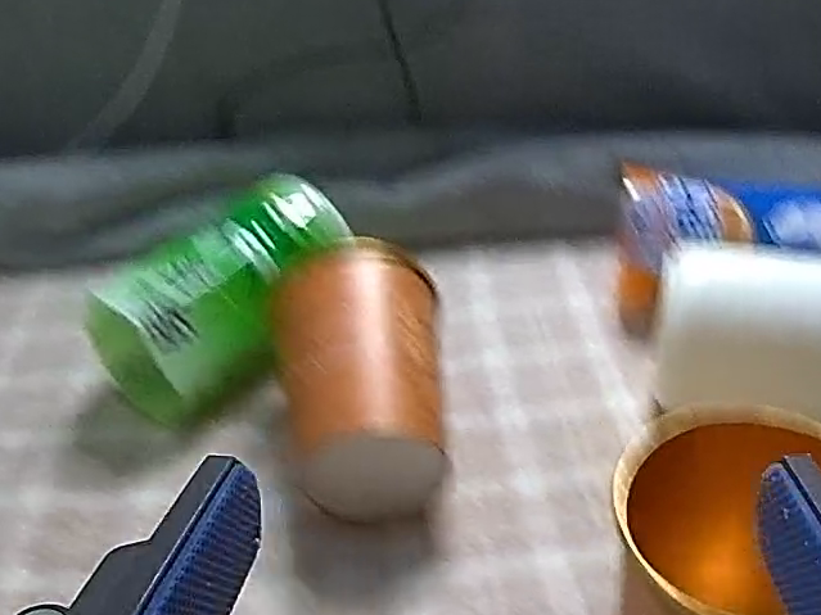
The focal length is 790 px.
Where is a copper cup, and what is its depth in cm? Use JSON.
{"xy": [356, 315], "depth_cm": 28.0}
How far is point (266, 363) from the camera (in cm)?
34.6
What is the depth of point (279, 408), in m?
0.322
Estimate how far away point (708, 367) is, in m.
0.296
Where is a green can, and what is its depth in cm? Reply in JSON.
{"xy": [177, 326], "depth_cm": 28.6}
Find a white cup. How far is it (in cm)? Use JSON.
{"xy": [756, 326], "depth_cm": 29.2}
